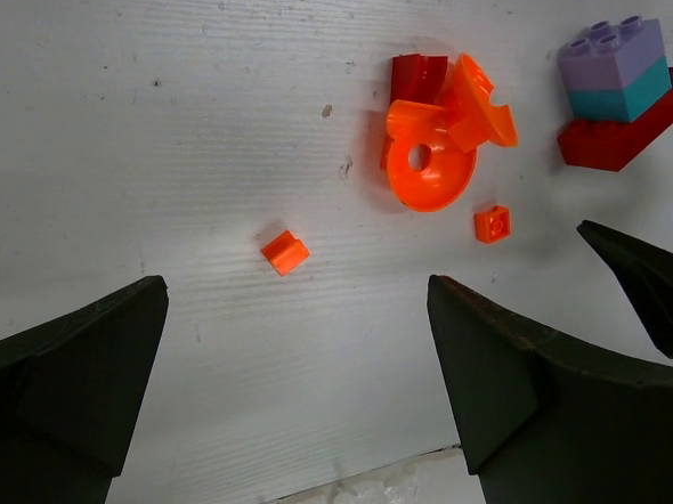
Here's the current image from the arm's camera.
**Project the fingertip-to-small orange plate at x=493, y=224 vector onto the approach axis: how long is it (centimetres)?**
7.4

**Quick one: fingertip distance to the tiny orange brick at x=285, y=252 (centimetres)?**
4.2

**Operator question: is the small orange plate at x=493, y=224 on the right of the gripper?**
yep

